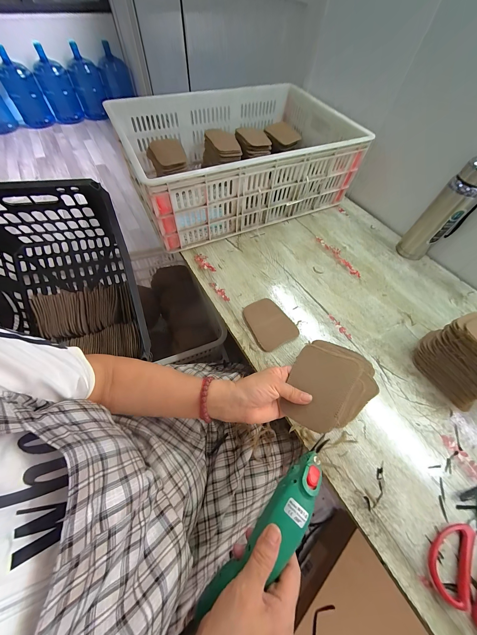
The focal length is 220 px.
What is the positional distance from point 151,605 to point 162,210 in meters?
0.559

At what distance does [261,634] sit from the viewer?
0.623ft

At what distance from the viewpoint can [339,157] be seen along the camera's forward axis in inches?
23.04

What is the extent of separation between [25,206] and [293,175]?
66.5 cm

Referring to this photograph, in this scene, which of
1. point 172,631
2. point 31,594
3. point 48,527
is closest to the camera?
point 31,594

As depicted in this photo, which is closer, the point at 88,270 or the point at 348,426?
the point at 348,426

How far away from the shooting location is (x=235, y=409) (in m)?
0.303

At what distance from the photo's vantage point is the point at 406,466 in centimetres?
36.2

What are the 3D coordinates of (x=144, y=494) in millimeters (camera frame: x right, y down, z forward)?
(-91, 172, 214)

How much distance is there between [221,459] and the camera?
1.260 feet

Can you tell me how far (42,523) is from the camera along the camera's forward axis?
0.157 meters

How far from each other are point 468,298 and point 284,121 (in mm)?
798

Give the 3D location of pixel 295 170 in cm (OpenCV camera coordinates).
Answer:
(14.2, -36.9, 55.4)

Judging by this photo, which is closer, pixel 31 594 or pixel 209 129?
pixel 31 594

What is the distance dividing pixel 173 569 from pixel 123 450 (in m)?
0.119

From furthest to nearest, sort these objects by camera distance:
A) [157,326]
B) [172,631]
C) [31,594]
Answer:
[157,326]
[172,631]
[31,594]

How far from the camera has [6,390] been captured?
17.9cm

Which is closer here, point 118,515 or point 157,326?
point 118,515

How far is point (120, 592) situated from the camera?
0.571 ft

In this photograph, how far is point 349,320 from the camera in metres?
0.506

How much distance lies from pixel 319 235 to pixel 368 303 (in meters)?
0.253

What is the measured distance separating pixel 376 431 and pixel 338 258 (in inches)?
16.83

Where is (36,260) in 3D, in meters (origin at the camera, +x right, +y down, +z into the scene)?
(-0.633, -0.178, 0.693)
